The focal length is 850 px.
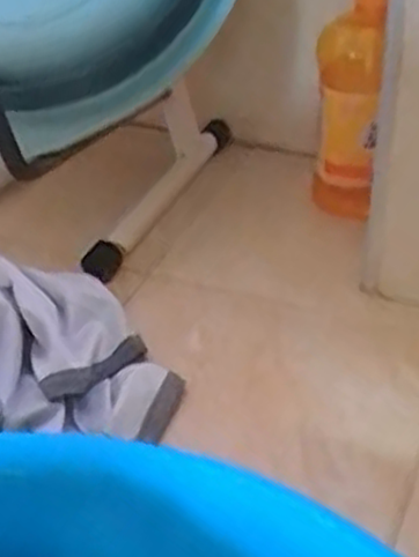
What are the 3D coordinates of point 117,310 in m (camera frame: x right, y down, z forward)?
(-0.079, 0.028, 0.728)

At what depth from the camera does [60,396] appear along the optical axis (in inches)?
24.86

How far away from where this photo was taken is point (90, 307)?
2.366ft

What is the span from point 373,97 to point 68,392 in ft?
1.338

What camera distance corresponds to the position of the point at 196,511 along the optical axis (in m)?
0.394

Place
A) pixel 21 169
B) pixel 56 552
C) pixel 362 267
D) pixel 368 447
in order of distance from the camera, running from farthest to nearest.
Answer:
pixel 362 267, pixel 21 169, pixel 368 447, pixel 56 552

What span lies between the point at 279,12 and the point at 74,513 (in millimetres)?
676

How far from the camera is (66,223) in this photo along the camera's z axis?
0.911 m

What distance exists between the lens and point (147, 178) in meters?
0.935

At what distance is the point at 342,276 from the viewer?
797 mm

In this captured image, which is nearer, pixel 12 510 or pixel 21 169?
pixel 12 510

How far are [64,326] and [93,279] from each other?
0.253 ft

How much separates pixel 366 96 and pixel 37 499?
0.540 metres

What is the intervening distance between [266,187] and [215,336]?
0.825ft

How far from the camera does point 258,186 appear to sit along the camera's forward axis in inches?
37.06

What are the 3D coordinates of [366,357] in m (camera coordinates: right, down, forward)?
(0.133, 0.067, 0.709)

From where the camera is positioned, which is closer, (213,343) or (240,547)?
(240,547)

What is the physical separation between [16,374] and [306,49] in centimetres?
48.1

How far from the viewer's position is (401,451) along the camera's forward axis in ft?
2.045

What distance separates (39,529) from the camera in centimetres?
42.1

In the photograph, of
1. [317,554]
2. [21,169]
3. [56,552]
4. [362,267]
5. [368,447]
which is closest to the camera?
[317,554]

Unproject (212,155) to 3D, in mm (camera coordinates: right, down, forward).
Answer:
(4, -142, 982)

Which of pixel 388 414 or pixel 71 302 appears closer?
pixel 388 414
